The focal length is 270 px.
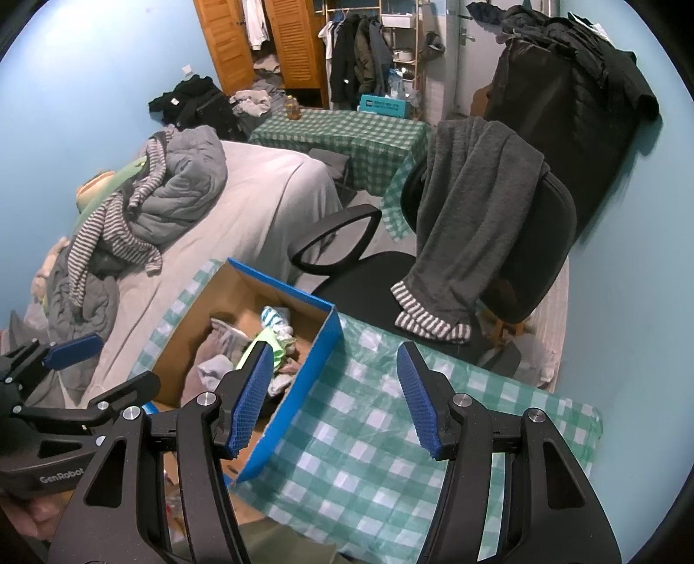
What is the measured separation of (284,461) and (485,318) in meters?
0.823

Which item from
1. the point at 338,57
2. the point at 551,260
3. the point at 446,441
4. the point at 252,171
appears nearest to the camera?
the point at 446,441

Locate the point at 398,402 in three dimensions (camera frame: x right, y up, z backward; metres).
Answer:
(0.100, -0.195, -0.392)

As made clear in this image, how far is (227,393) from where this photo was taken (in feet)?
0.284

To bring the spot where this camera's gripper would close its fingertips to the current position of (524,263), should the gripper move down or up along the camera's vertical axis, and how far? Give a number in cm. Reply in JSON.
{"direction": "up", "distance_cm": 7.3}

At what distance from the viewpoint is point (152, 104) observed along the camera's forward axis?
1308 millimetres

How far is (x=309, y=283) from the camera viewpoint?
128.8cm

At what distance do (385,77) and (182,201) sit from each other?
1597 mm

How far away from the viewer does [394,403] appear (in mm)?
392

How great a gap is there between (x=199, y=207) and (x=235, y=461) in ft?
3.292

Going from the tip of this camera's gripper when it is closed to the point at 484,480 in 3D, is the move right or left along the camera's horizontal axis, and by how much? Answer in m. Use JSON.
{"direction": "right", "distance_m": 0.039}

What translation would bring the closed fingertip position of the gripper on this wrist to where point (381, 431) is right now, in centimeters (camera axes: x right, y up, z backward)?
(6.9, -20.0, -24.1)

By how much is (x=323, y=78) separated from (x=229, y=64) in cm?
88.2

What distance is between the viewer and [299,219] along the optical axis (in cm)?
116.9

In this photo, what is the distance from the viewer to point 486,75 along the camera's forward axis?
1657 millimetres

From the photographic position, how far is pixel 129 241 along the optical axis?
0.851m

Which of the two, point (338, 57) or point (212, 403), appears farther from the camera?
point (338, 57)

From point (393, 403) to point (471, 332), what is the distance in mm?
362

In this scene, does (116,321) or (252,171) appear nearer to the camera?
(116,321)

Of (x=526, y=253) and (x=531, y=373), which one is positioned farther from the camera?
(x=531, y=373)

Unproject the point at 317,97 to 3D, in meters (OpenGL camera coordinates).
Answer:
(-0.167, 1.619, -1.961)

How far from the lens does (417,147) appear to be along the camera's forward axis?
1361 mm

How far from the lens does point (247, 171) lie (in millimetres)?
1190

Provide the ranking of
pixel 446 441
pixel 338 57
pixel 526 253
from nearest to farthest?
pixel 446 441
pixel 526 253
pixel 338 57

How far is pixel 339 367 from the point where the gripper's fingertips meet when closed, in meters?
0.324

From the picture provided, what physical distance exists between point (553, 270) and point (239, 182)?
1.240 m

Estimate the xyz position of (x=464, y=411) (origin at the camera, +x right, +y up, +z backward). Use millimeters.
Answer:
(43, -44, -75)
